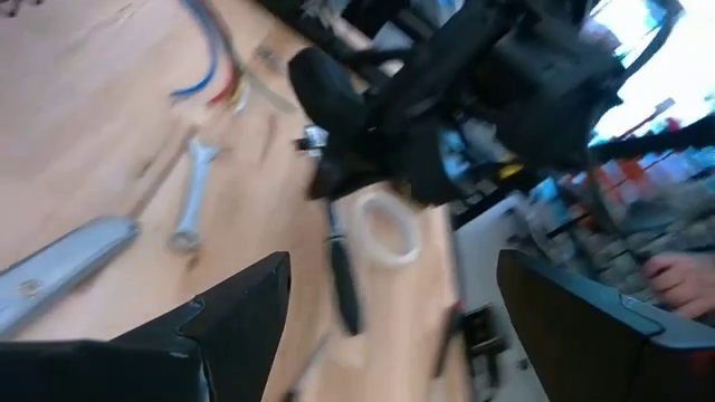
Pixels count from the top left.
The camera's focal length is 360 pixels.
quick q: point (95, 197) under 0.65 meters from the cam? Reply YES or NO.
YES.
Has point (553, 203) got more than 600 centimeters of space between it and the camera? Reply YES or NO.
NO.
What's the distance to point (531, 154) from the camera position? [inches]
8.5 inches.
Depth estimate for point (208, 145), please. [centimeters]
36.1 centimeters.
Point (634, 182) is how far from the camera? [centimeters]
255.9 centimeters.
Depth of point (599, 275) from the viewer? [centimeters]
299.9 centimeters.
